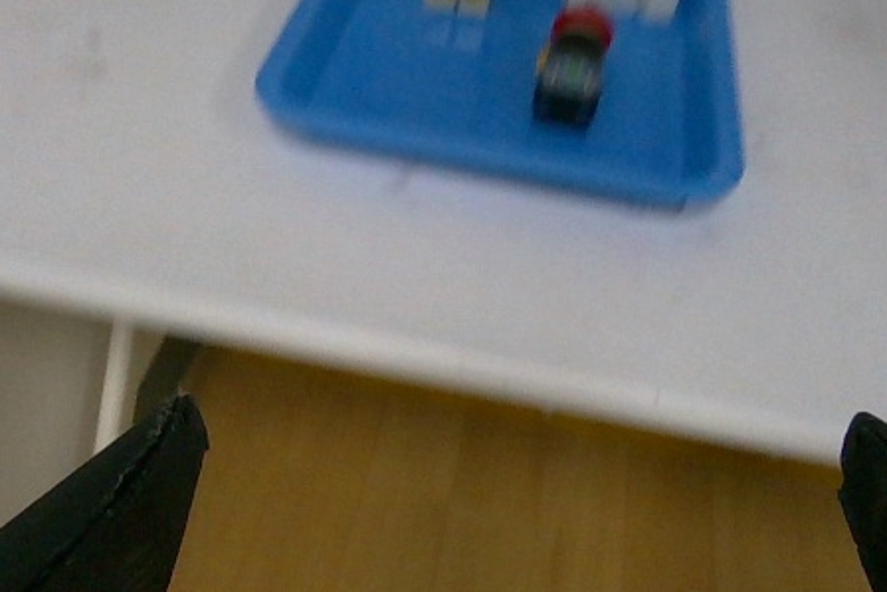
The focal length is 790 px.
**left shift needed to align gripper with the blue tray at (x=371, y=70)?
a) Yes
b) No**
a)

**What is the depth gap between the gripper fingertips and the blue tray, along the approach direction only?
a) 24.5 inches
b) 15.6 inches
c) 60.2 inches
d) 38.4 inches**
b)

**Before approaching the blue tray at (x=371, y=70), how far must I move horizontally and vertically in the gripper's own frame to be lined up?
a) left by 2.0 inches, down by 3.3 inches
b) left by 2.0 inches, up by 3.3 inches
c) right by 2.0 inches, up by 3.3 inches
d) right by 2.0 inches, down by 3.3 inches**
a)

